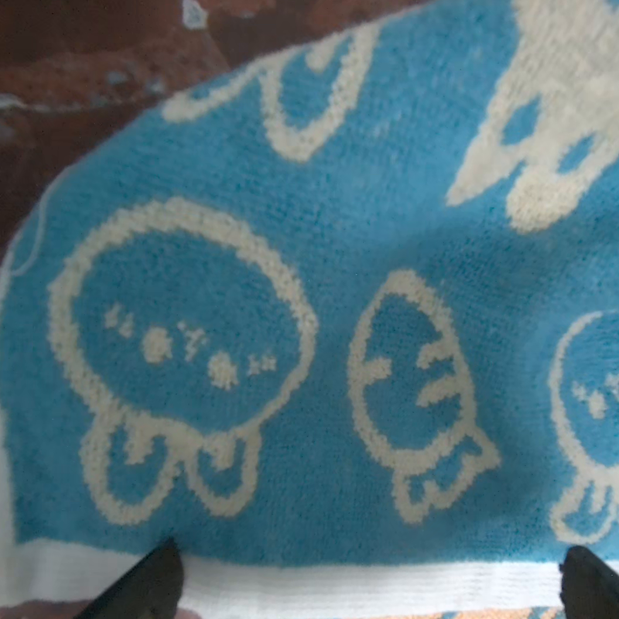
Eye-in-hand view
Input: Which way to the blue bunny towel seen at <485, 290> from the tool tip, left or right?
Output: The blue bunny towel seen at <485, 290>? right.
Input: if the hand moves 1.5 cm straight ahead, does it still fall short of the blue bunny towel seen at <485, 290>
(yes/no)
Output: Yes.
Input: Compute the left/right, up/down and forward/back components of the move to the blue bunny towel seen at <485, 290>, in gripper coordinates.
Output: Shift 3.1 cm to the right, 5.5 cm up and 3.3 cm forward.
